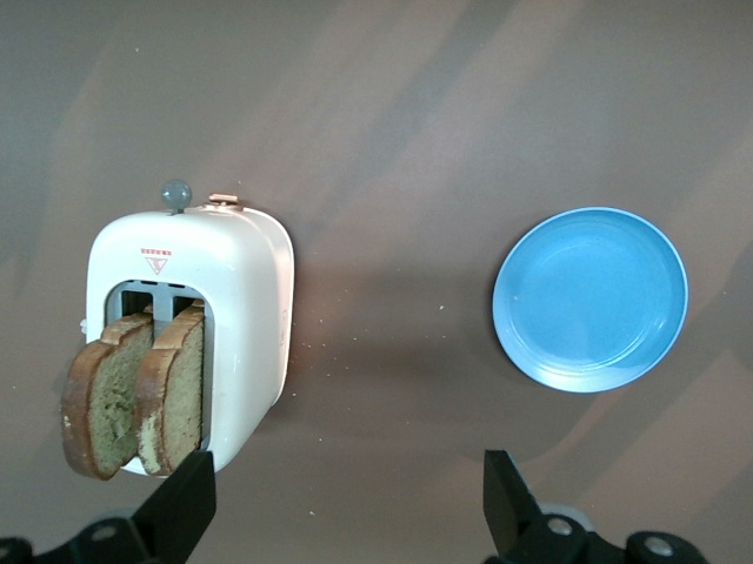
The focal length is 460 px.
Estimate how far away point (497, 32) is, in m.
0.452
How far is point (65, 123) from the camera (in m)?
0.489
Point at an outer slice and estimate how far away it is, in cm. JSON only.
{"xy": [98, 394], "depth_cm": 30.5}
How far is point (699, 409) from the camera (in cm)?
51.7
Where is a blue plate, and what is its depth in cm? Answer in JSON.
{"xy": [590, 304], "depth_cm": 49.5}
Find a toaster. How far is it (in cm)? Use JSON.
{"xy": [220, 253], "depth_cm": 34.7}
